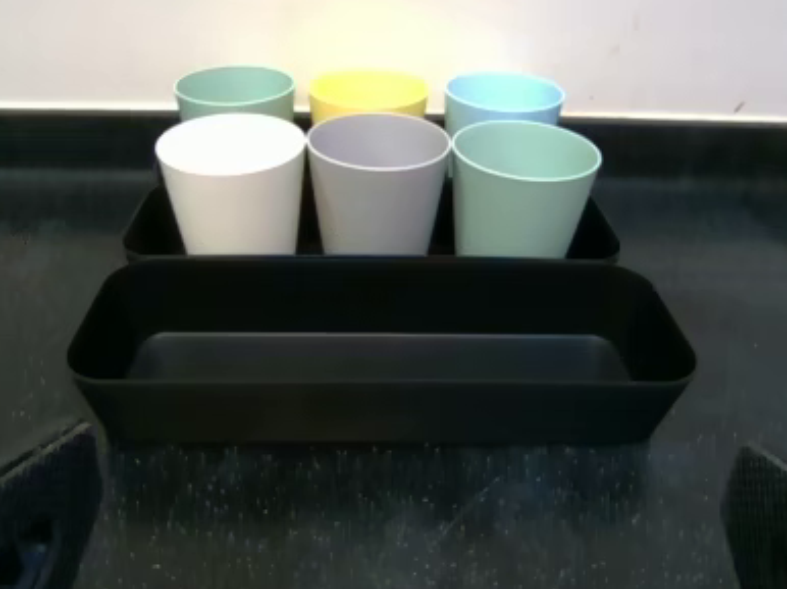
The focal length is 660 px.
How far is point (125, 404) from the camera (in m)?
0.287
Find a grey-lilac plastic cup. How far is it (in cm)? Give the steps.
Location: (361, 208)
Edge pixels: (312, 183), (443, 183)
Size in the image = 443 - 312 = 131 px
Real size ≈ 7.4 cm
Depth = focal length · real size / size in the image = 660 · 7.4 / 131 = 37.3 cm
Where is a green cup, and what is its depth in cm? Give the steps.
Location: (520, 182)
Edge pixels: (454, 187), (590, 191)
Size in the image = √((590 - 454)² + (191 - 187)²) = 136 px
Real size ≈ 7.7 cm
Depth = focal length · real size / size in the image = 660 · 7.7 / 136 = 37.4 cm
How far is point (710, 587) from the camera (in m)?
0.249
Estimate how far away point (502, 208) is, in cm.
37.0
